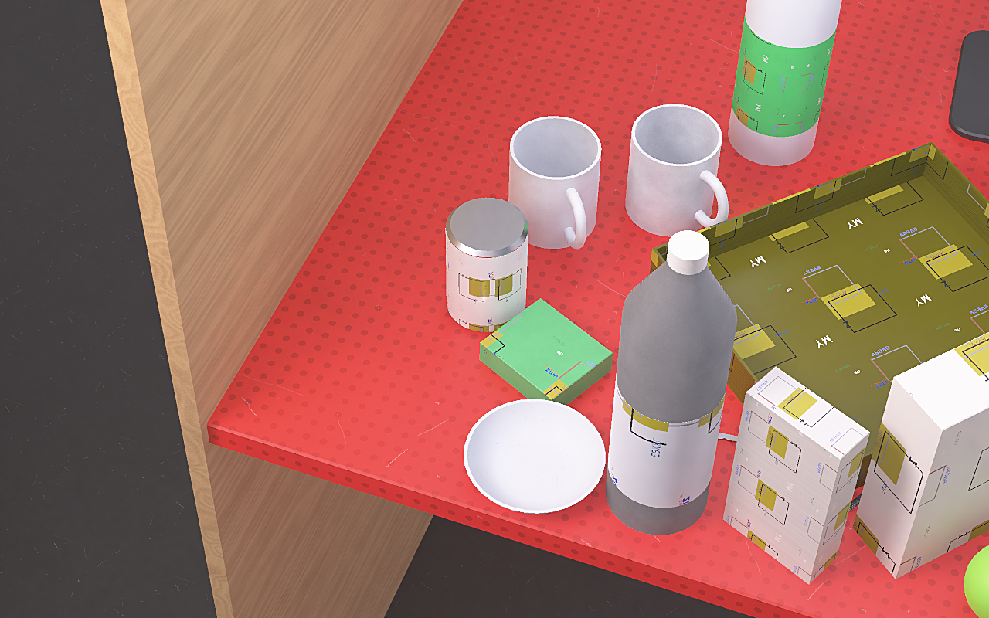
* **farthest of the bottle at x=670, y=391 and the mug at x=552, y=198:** The mug
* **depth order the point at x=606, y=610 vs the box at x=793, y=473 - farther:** The point at x=606, y=610
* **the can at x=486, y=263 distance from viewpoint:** 1.64 m
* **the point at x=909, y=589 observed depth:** 1.53 m
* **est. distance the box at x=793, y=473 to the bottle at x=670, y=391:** 0.13 m
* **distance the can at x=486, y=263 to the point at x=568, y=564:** 0.97 m
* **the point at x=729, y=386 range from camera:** 1.67 m
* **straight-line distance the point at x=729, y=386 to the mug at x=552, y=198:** 0.24 m
